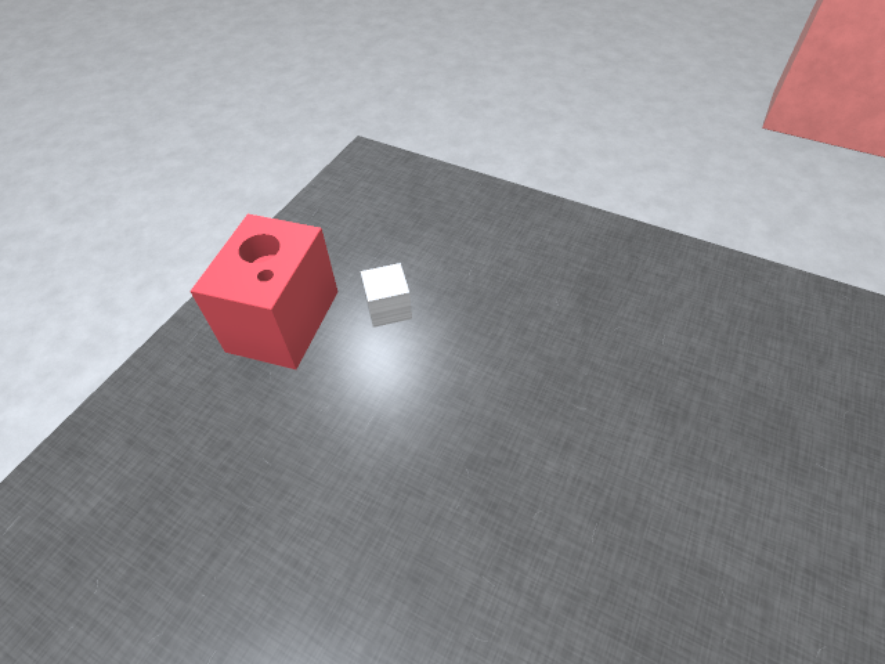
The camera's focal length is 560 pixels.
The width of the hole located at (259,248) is 0.031 metres.
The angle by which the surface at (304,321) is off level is 90°.
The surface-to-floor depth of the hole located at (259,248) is 0.023 metres.
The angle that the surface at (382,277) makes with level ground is 0°.
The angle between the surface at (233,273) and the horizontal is 0°.
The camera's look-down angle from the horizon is 53°.
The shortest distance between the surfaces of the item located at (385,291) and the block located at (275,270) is 0.026 metres.
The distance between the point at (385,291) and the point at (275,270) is 0.087 metres.
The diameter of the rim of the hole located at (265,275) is 0.012 metres.
